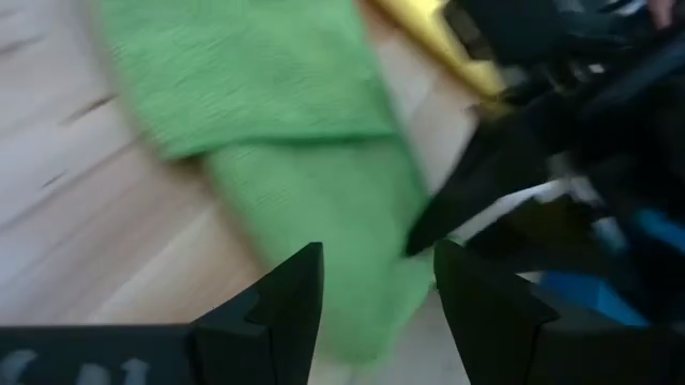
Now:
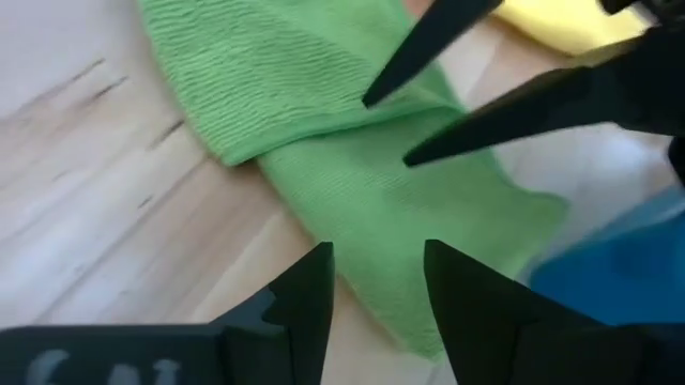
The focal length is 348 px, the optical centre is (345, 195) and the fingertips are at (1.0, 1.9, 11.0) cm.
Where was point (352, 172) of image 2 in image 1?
[298, 183]
